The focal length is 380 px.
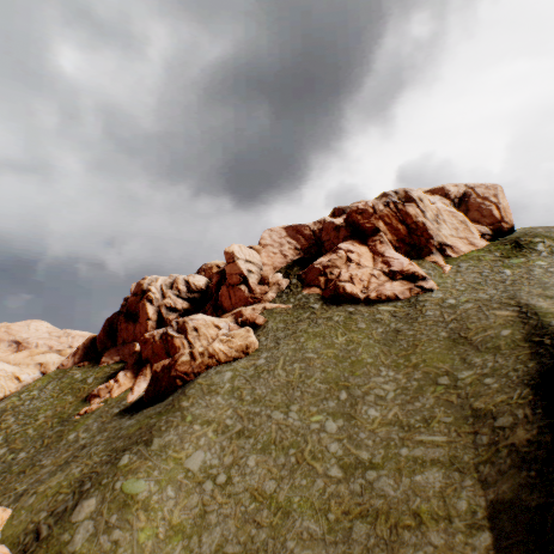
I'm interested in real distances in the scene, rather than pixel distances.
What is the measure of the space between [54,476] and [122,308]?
3444 centimetres

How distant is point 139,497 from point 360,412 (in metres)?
14.5

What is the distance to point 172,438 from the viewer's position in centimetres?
2636

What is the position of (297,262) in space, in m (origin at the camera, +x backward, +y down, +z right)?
(-54.97, -2.06, 2.92)

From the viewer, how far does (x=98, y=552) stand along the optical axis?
1946 centimetres

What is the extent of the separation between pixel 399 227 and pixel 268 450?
35.3 metres

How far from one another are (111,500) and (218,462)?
242 inches

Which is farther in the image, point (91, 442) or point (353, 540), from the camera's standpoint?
point (91, 442)

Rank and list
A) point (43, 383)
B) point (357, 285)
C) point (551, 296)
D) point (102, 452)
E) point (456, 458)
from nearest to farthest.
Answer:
point (456, 458)
point (102, 452)
point (551, 296)
point (357, 285)
point (43, 383)

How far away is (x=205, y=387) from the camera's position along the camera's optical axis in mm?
31719

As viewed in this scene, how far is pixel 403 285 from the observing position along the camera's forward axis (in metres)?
43.1

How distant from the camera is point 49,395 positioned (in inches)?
1888

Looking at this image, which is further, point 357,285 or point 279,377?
point 357,285

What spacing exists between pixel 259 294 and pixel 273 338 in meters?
12.2

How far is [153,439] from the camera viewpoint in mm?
26358

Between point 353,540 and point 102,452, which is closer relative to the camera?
point 353,540

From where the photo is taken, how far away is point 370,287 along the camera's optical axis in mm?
43750

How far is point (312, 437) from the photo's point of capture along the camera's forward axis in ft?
82.2

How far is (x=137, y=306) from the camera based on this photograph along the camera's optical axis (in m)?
56.9

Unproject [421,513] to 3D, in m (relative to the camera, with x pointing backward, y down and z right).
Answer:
(-17.85, 10.80, 6.61)

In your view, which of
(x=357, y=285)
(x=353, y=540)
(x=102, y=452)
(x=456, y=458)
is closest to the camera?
(x=353, y=540)

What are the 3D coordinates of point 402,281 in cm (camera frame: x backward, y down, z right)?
(-4335, 54, 1424)

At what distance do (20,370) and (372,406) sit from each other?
170 ft
